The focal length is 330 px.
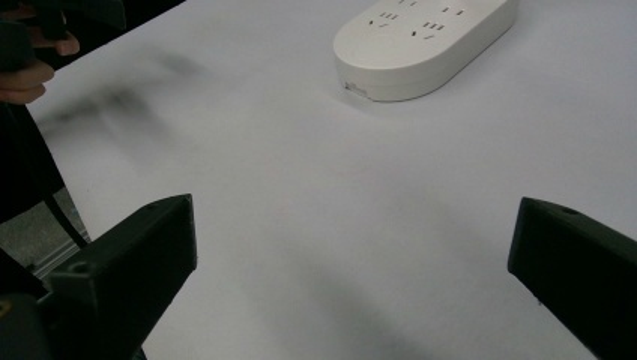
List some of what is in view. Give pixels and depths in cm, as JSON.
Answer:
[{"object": "power strip", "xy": [424, 39], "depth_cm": 23.8}]

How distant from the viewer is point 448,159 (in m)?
0.20

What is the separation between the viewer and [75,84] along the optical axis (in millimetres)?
430

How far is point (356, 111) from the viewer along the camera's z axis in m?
0.25

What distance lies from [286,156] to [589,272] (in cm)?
19.6

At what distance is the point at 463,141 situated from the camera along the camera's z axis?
8.24 inches

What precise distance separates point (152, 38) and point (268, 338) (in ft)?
1.53

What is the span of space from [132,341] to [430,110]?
22.1 cm

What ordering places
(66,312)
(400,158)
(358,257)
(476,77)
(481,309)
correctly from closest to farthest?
(66,312) → (481,309) → (358,257) → (400,158) → (476,77)

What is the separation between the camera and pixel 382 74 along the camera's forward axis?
0.23 meters

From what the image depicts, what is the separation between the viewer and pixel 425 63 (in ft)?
0.74

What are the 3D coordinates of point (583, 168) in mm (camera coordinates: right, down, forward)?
(145, -6, 177)

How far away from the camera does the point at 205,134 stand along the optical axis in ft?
0.94

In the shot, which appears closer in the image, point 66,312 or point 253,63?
point 66,312

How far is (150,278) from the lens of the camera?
7.3 cm

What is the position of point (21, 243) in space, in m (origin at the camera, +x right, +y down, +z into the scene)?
(-0.958, 0.208, 1.049)

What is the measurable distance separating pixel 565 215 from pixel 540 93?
18.1cm

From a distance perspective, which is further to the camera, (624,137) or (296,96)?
(296,96)
